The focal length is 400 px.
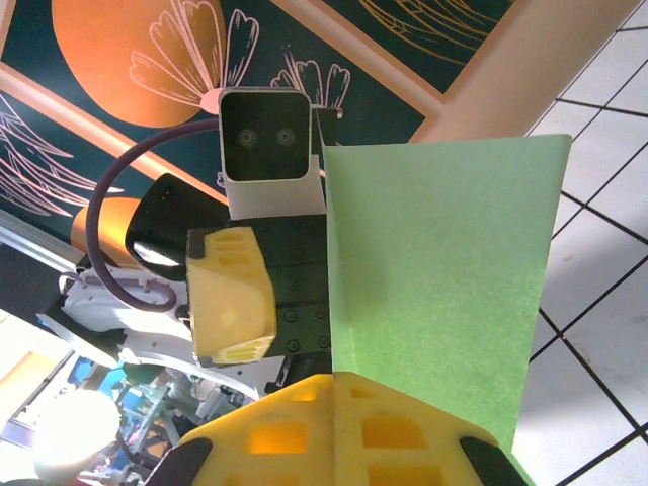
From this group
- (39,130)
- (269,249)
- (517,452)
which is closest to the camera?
(269,249)

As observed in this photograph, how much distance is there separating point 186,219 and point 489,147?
0.646 feet

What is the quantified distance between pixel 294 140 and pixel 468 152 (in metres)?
0.099

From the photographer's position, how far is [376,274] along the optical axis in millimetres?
119

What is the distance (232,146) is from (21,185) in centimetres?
73.9

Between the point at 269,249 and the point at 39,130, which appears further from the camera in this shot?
the point at 39,130

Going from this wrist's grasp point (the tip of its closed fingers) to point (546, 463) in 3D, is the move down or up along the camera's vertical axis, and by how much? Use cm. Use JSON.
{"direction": "down", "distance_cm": 12.8}

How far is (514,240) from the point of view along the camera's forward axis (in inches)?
4.56

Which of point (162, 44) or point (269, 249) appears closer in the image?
point (269, 249)

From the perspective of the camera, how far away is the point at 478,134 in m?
0.643

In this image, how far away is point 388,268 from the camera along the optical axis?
119 millimetres

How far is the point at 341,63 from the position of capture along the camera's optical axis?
24.15 inches

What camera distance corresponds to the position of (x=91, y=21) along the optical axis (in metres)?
0.602

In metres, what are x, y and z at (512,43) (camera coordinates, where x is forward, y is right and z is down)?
(0.592, 0.283, -0.305)

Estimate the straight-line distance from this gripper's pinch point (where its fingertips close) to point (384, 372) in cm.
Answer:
3.6

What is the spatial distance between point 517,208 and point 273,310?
78 millimetres

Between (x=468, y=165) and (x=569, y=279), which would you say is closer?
(x=468, y=165)

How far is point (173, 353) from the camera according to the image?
16.17 inches

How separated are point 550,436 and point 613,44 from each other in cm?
49.1

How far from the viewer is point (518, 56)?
1.961ft

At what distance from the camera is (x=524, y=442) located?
32.1cm

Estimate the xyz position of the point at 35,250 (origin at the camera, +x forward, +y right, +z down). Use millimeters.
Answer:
(780, -567, 6)

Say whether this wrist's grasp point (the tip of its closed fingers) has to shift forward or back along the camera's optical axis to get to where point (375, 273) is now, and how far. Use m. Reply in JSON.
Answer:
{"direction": "forward", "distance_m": 0.026}

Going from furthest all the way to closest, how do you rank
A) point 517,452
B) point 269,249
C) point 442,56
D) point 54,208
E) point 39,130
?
point 54,208, point 39,130, point 442,56, point 517,452, point 269,249

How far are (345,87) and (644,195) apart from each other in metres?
0.427

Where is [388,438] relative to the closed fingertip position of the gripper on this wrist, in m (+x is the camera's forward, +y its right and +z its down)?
(-0.022, 0.010, 0.000)

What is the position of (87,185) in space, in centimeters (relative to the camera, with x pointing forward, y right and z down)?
(71.4, -42.5, -11.1)
